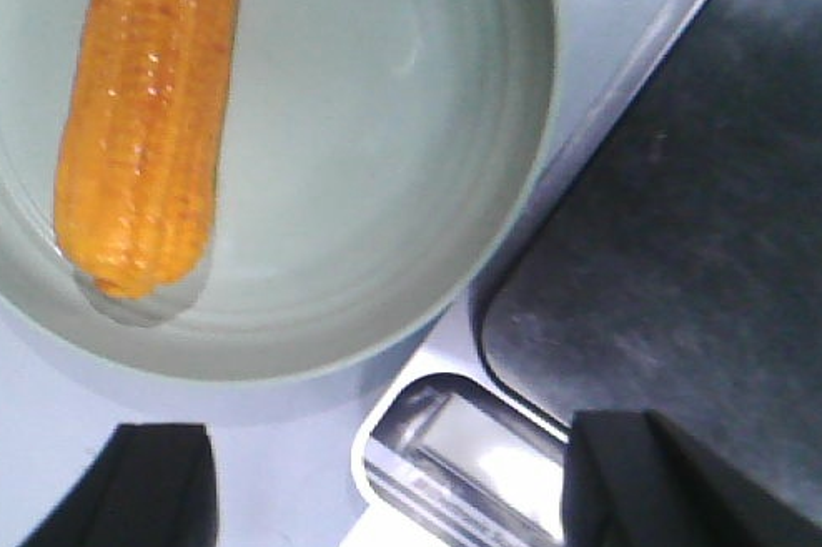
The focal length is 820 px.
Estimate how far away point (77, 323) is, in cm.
25.2
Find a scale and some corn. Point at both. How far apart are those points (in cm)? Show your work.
Scale: at (709, 276), depth ≈ 22.7 cm
Corn: at (138, 143), depth ≈ 22.5 cm
Gap across the image ≈ 16.1 cm
Depth gap = 22.7 - 22.5 = 0.2 cm
Distance = √(gap across the image² + depth gap²) = √(16.1² + 0.2²) = 16.1 cm
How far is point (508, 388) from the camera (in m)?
0.233
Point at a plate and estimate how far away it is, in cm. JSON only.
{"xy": [391, 88], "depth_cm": 25.6}
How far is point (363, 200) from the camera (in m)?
0.259
